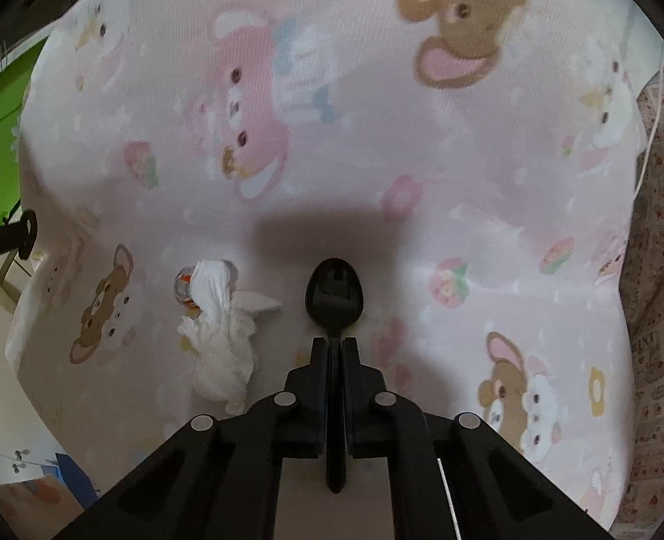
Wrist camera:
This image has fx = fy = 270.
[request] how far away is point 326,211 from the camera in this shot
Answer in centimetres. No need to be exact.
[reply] 13 cm or so.
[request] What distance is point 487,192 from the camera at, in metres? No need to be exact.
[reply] That's 0.11 m.
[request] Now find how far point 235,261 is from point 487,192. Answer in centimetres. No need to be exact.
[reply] Estimated: 14 cm.
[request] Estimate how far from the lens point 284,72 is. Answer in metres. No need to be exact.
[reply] 0.08 m or so.
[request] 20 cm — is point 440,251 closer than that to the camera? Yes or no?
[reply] Yes.
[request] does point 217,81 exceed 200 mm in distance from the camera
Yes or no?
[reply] No.
